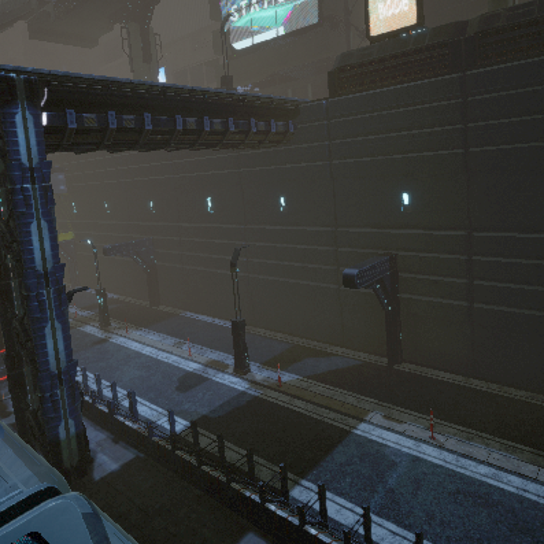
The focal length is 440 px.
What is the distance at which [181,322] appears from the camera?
90.9ft

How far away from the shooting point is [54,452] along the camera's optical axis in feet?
44.0

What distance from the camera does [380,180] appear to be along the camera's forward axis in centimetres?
1896

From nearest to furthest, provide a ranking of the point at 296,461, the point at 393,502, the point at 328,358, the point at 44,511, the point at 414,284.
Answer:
the point at 44,511, the point at 393,502, the point at 296,461, the point at 414,284, the point at 328,358

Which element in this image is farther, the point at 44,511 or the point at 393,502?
the point at 393,502

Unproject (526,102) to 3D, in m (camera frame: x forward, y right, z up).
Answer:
(14.65, 8.72, 5.87)

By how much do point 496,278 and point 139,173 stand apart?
23.3 meters

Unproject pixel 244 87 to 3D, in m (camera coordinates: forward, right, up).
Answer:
(37.50, -2.48, 16.67)

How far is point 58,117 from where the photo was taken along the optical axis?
1217cm

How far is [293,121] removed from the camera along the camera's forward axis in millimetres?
20816

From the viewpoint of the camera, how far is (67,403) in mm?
13482

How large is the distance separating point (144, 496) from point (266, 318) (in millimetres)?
13130

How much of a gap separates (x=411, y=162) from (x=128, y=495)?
15.3 m

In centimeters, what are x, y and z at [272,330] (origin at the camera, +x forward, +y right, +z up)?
(2519, -4, -315)

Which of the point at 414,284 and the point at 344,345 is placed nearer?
the point at 414,284

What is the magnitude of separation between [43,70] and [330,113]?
40.5 feet

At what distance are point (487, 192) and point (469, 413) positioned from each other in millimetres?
7928

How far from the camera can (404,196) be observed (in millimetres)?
18289

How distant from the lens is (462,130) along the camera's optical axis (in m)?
16.2

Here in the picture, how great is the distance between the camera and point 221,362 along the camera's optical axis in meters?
21.6

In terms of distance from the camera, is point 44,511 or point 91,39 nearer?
point 44,511

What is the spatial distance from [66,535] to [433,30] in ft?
62.9

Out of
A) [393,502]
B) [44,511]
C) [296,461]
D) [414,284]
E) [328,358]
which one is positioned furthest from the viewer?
[328,358]
